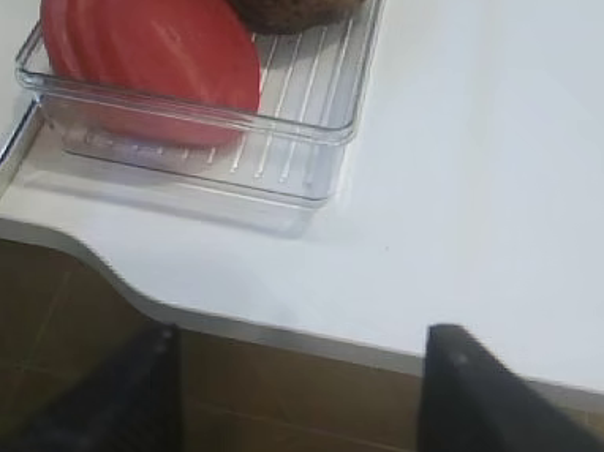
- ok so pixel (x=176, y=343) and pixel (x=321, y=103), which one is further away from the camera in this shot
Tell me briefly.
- Comparing how far pixel (x=176, y=343) and pixel (x=321, y=103) are from the camera, the farther is pixel (x=321, y=103).
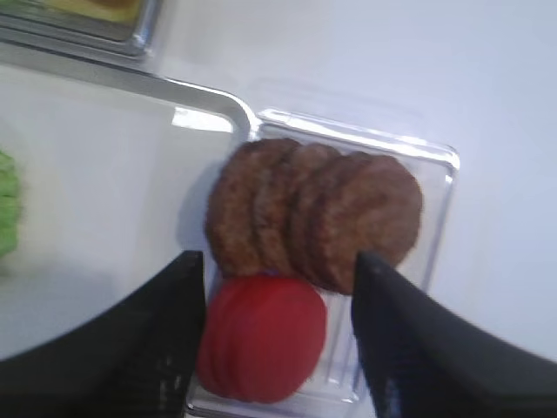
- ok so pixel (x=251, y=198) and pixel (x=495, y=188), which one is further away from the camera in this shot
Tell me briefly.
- Comparing how far pixel (x=251, y=198) and pixel (x=495, y=188) are from the camera, the farther is pixel (x=495, y=188).
